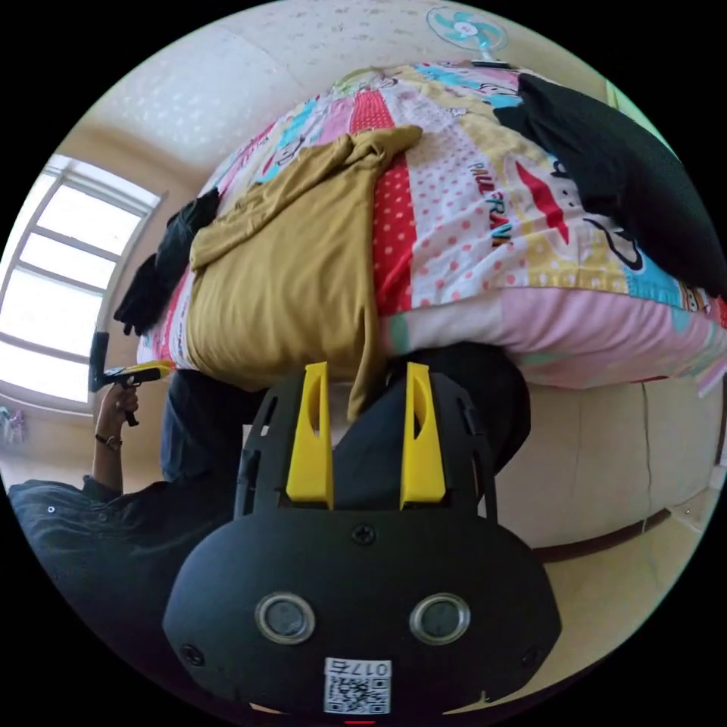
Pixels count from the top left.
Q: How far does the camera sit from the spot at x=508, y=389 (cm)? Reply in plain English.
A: The spot at x=508, y=389 appears at a camera distance of 17.4 cm.
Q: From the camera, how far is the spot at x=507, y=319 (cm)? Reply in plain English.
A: Looking through the camera, the spot at x=507, y=319 is about 15.9 cm away.
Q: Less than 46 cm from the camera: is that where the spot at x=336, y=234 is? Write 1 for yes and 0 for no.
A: 1
